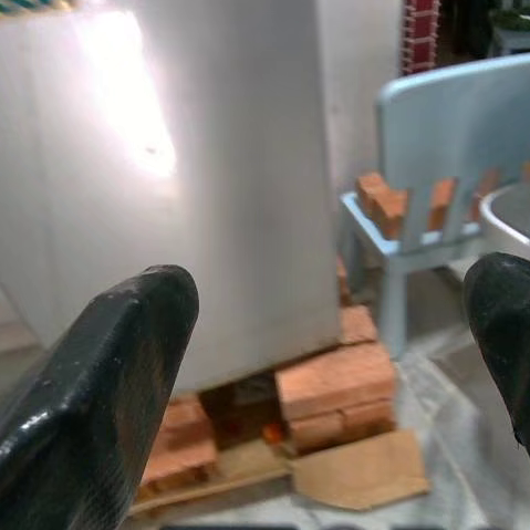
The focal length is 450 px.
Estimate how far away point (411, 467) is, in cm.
81.6
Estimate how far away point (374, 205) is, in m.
0.939
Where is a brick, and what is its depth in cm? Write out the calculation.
Location: (351, 375)
Endpoints: (278, 392), (393, 366)
Size in pixels = sqrt((393 - 278)^2 + (392 - 366)^2) = 118 px
Real size ≈ 21.1 cm
Depth = focal length * real size / size in pixels = 450 * 21.1 / 118 = 80.5 cm
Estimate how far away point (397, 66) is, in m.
0.986
